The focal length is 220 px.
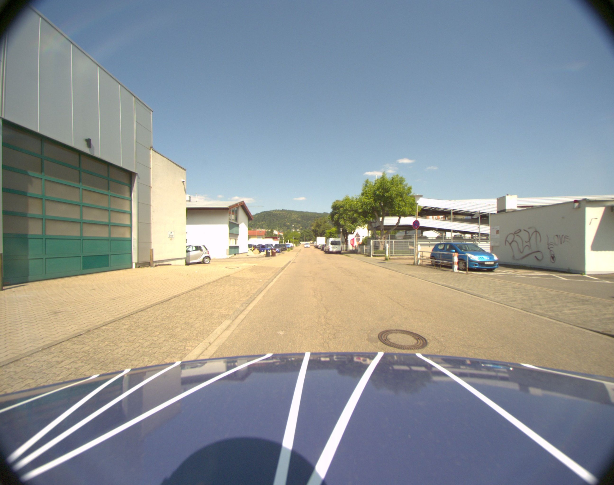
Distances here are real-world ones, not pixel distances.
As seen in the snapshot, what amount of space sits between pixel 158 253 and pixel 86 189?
459 centimetres

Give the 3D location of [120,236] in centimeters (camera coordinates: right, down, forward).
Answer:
(-880, -39, 1013)

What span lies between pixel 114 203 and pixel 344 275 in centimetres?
1129

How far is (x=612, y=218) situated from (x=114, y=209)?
21.8m

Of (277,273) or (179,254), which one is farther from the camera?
(179,254)

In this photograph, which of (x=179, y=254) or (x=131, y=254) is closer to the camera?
(x=131, y=254)

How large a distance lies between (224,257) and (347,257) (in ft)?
45.5

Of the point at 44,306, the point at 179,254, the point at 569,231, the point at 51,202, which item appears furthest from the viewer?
the point at 179,254

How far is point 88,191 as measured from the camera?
859cm

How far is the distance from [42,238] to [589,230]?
21039 millimetres

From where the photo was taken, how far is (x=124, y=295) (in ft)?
20.7

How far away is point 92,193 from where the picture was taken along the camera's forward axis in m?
8.74

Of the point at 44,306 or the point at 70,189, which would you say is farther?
the point at 70,189

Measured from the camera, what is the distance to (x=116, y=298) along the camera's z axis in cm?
599

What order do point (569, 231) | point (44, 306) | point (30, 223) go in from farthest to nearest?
point (569, 231) → point (30, 223) → point (44, 306)

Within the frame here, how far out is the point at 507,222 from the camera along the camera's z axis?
13.7 m

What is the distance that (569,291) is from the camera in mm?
6836

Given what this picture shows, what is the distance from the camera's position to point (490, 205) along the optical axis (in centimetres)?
3083

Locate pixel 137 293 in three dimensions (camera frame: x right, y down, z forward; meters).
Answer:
(-5.26, 1.50, 6.65)

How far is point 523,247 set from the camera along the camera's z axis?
12.5 m

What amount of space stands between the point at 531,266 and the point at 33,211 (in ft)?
71.8

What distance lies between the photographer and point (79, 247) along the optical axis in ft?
27.1

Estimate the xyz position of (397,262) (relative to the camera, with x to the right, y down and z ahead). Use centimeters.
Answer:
(714, 143, 1716)
